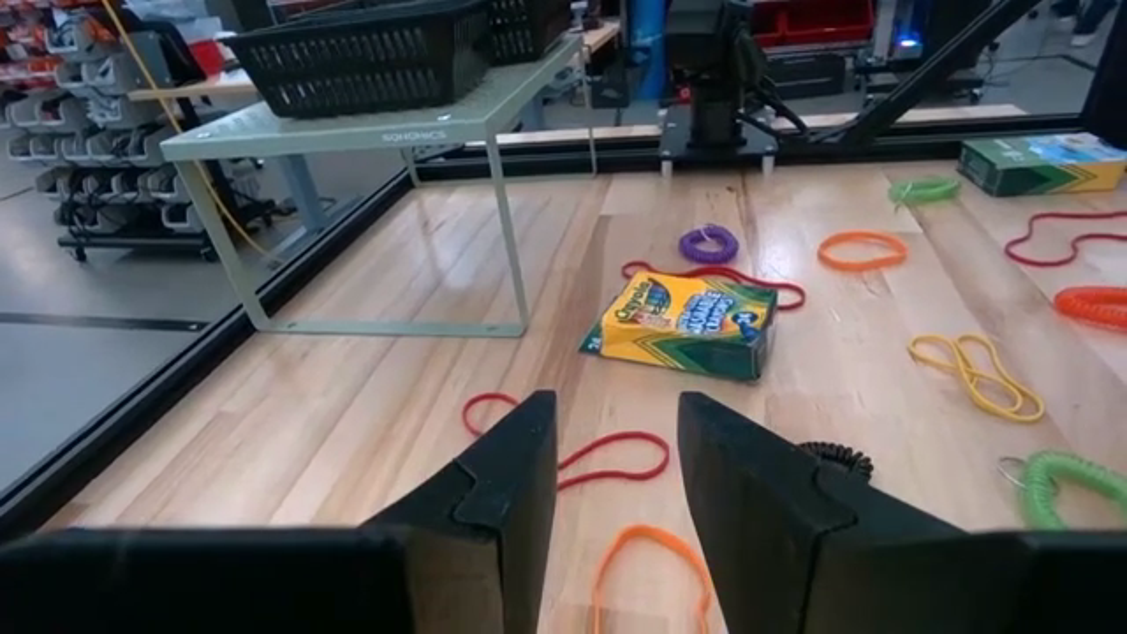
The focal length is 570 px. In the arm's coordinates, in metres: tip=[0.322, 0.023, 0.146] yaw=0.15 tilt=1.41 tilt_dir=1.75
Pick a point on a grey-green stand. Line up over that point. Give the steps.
Grey-green stand: pixel (353, 143)
Where the gripper would land: below the picture
Gap right in the picture ≈ -0.142 m
Gap up in the picture ≈ 0.267 m
Picture right, in the arm's axes = (cos(yaw), sin(yaw)) = (cos(0.15), sin(0.15)) = (0.989, 0.149)
Picture up, in the arm's axes = (-sin(yaw), cos(yaw)) = (-0.149, 0.989)
Move = gap right × picture right + gap up × picture up = -0.142 × (0.989, 0.149) + 0.267 × (-0.149, 0.989) = (-0.180, 0.243) m
Goal = tip + move = (0.322, 0.023) + (-0.180, 0.243) = (0.142, 0.266) m
Distance to move = √((-0.180)² + 0.243²) = 0.302 m
Lined up before moving (within 0.02 m)? 0.302 ≥ 0.02, so no
